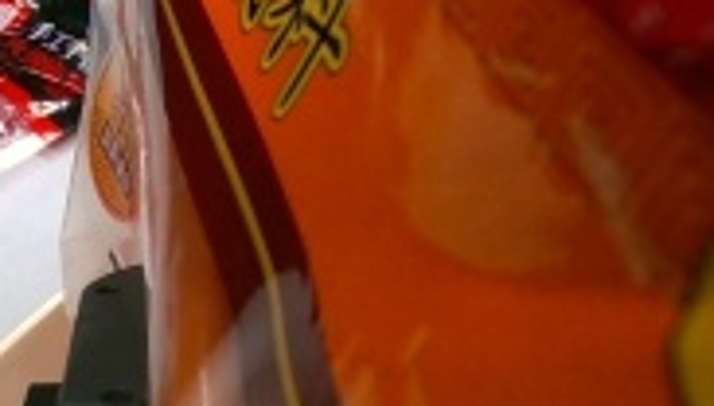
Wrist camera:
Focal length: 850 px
1. Find the distance between the point at <72, 130> and the camera. Measure in cm.
Roughly 30.9 centimetres from the viewpoint.
2. Give me the depth of the point at <17, 380>. Measure in cm.
Its depth is about 19.2 centimetres.
3. Straight-line distance, the point at <72, 130> to the point at <1, 52> (cm)?
Close to 5.0 centimetres.
4. Estimate depth: the point at <52, 52>. Measure in cm.
Roughly 32.7 centimetres.
